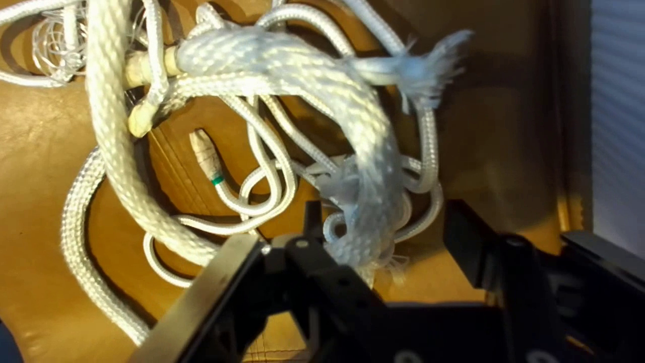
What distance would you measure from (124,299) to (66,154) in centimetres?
12.1

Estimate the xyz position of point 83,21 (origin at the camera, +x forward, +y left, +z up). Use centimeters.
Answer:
(19.6, 12.6, 8.4)

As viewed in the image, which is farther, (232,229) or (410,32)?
(232,229)

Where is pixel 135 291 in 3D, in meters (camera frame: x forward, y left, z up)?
(0.281, 0.141, -0.084)

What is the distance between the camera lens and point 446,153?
0.632 ft

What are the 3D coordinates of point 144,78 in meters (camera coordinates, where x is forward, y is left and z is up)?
(0.200, 0.096, 0.056)

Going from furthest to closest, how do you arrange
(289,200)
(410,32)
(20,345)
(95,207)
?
1. (20,345)
2. (95,207)
3. (289,200)
4. (410,32)

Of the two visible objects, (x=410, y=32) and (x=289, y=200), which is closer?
(x=410, y=32)

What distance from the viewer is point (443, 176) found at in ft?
0.652

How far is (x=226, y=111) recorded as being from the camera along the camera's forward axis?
20.6 centimetres

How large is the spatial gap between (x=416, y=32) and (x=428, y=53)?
0.011 m

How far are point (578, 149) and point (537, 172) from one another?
0.020 meters

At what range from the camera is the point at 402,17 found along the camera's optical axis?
0.166 metres

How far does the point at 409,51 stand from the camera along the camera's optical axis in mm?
170

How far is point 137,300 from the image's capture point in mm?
284

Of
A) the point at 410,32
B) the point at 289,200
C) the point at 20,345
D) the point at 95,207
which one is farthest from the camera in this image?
the point at 20,345

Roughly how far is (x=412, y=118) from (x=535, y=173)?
0.224 ft

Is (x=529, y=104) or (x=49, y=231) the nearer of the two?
(x=529, y=104)

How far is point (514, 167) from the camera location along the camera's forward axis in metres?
0.189

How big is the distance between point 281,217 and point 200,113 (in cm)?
7.8

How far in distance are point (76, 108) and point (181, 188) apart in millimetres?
76

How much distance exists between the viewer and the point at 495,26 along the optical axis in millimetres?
163

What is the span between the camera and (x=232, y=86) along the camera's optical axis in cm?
18.4
